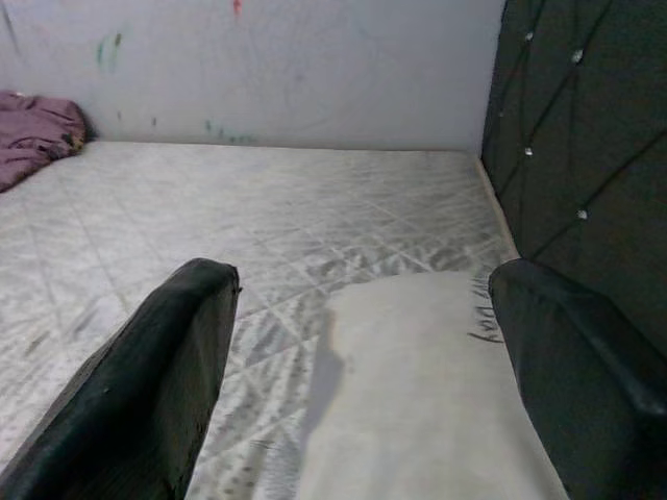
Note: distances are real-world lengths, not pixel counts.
How far are the spot at pixel (x=491, y=416) and the spot at pixel (x=140, y=378) from each other? Tell me briefly. Answer: Roughly 33.4 centimeters in a straight line.
I need to know: is the spot at pixel (x=110, y=54) over 59 centimeters from the camera? Answer: yes
Is it the case that the spot at pixel (x=536, y=305) lies farther from the camera than the spot at pixel (x=505, y=154)? Answer: no
Figure out whether the spot at pixel (x=224, y=447) or the spot at pixel (x=140, y=378) is nearer the camera. Tell me briefly. Answer: The spot at pixel (x=140, y=378) is the nearer one.
is the spot at pixel (x=628, y=93) behind the spot at pixel (x=491, y=416) depth-wise Answer: yes
